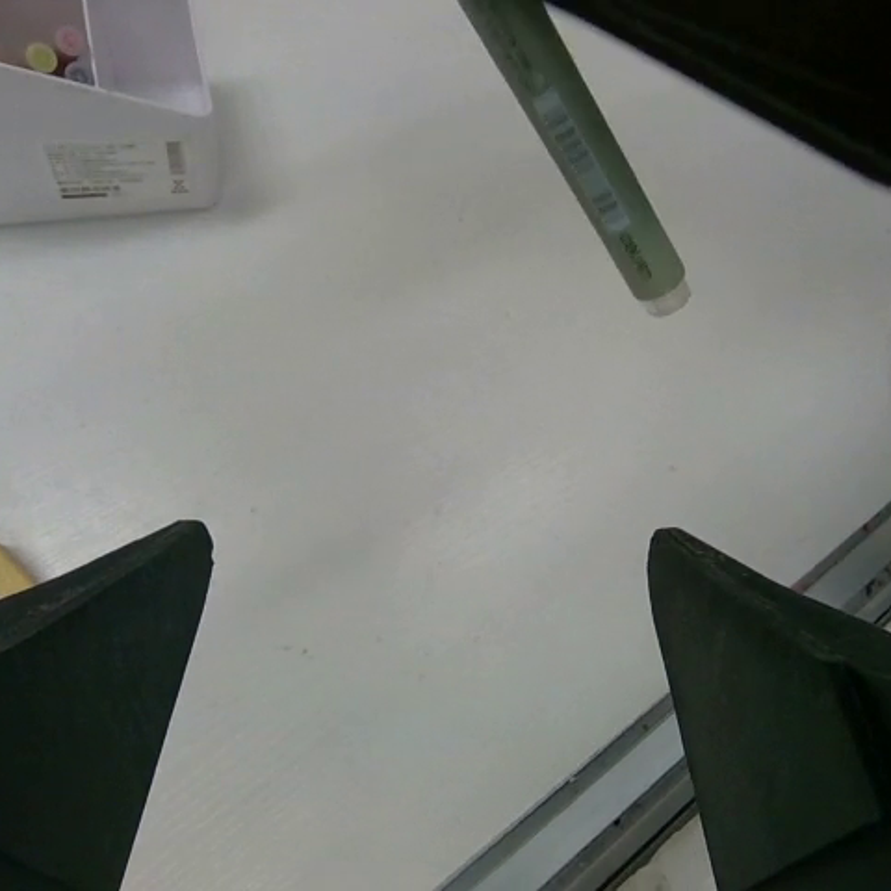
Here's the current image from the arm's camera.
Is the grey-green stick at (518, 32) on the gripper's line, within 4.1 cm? No.
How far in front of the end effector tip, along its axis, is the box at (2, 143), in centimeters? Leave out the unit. 23.4
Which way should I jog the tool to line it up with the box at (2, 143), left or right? left
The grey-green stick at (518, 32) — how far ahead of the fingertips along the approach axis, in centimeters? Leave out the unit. 4.2
